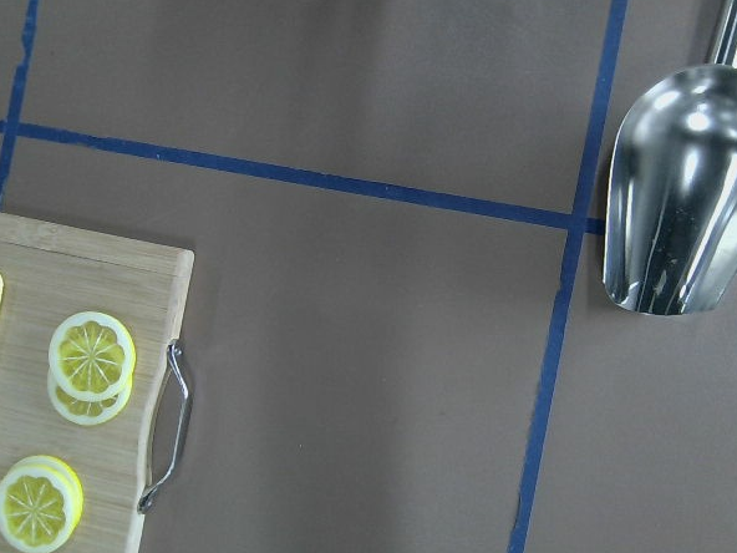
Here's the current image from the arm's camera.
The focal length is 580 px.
the point at column 704, row 218 depth (from camera) - 33.4 centimeters
camera depth of the point at column 451, row 239 - 38.1 centimeters
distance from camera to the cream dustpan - No cream dustpan in view
